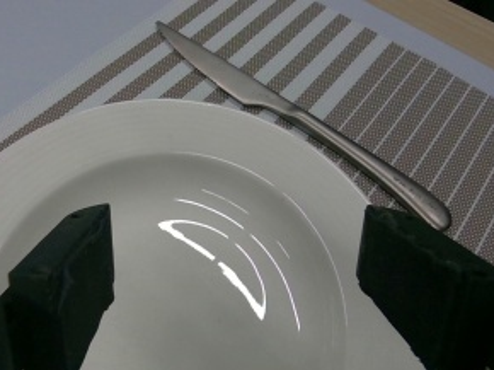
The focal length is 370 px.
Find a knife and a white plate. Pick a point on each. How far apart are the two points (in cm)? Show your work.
Knife: pixel (242, 87), depth ≈ 24.1 cm
White plate: pixel (242, 328), depth ≈ 17.2 cm
Gap in the image plane ≈ 13.3 cm
Depth gap = 24.1 - 17.2 = 6.9 cm
Distance = √(gap in the image plane² + depth gap²) = √(13.3² + 6.9²) = 15.0 cm
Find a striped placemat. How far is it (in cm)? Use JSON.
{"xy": [474, 149], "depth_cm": 23.0}
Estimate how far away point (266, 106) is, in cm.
23.5
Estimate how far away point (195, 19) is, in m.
0.28
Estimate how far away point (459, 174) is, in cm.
22.1
